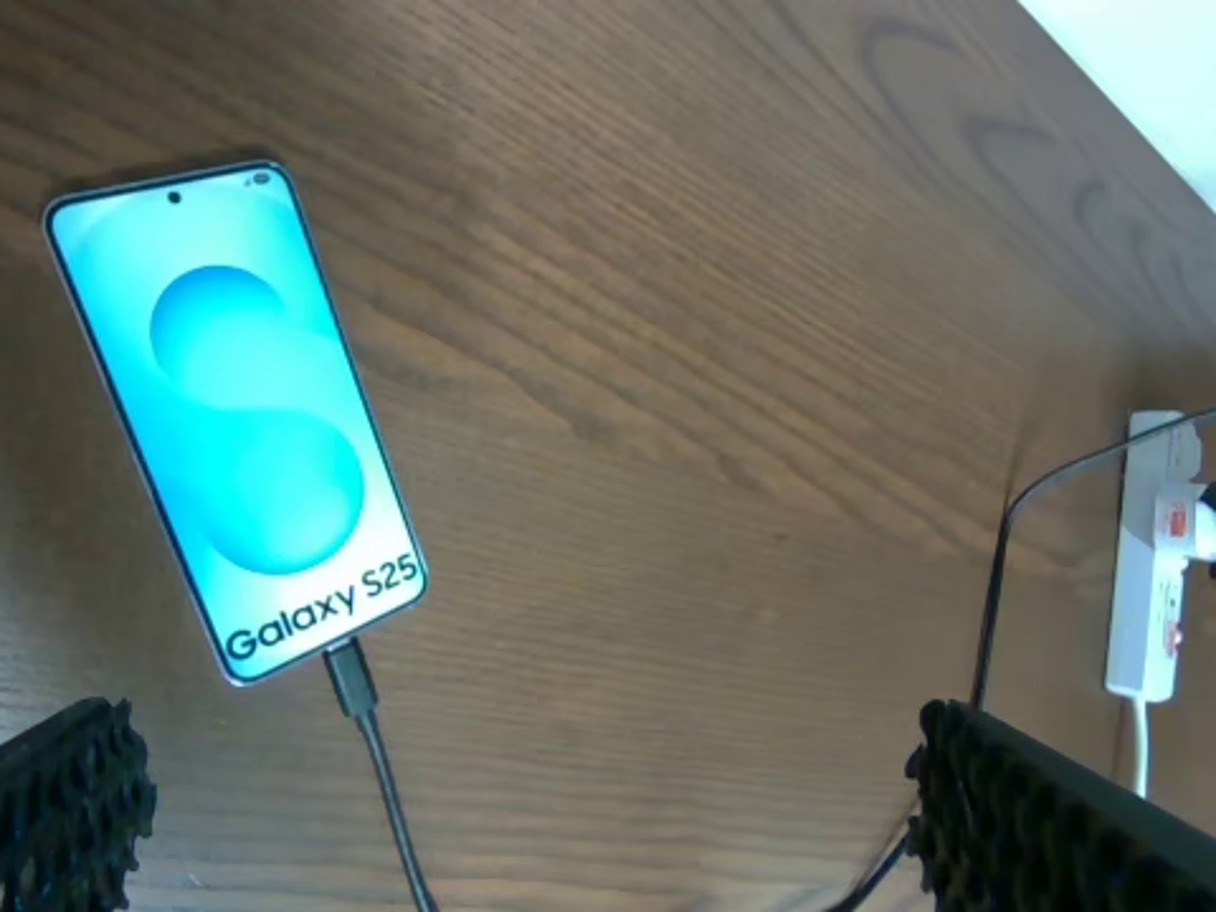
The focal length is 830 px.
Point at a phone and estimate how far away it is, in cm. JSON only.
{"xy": [186, 254], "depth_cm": 23.4}
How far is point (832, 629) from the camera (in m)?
0.412
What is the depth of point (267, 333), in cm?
24.6
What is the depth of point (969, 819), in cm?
8.8
